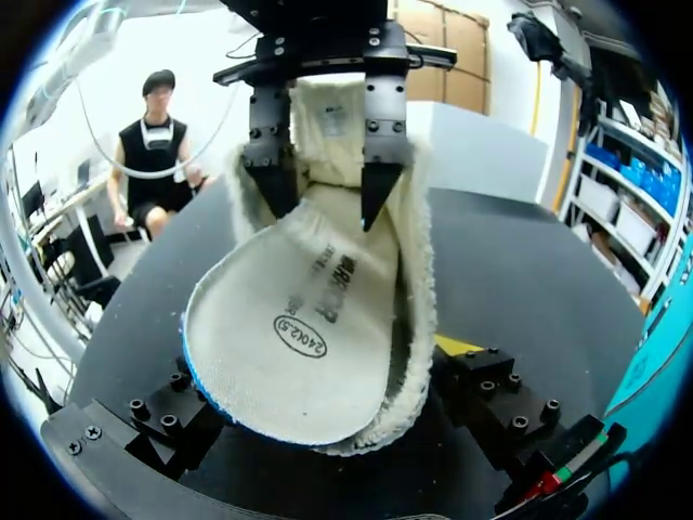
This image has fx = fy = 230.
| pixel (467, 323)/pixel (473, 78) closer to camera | Pixel (467, 323) |
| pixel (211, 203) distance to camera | 28.4 centimetres |
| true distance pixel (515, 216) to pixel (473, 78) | 147.7 centimetres |
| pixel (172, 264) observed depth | 17.0 centimetres |
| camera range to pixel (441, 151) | 31.3 centimetres |
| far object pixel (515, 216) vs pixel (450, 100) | Pixel (450, 100) |
